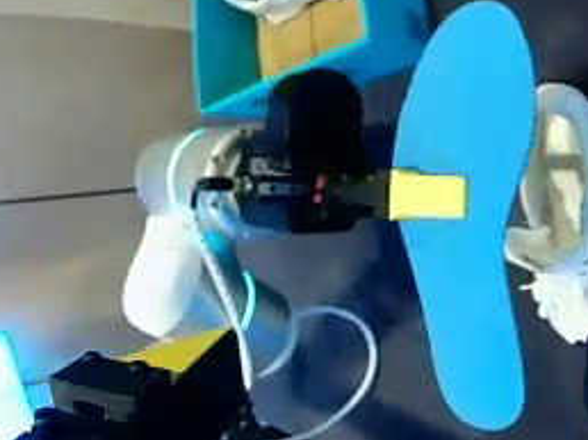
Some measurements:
* **lens-to-insole at (472, 204) distance:** 23.8 centimetres
* **the surface at (472, 279) depth:** 24.4 centimetres
* **the surface at (317, 324) observed depth:** 84.3 centimetres
* **distance from camera to the surface at (76, 345):** 188.2 centimetres
* **camera proximity the surface at (151, 213) vs the surface at (402, 432):** the surface at (151, 213)
* **depth to the surface at (192, 78):** 204.2 centimetres
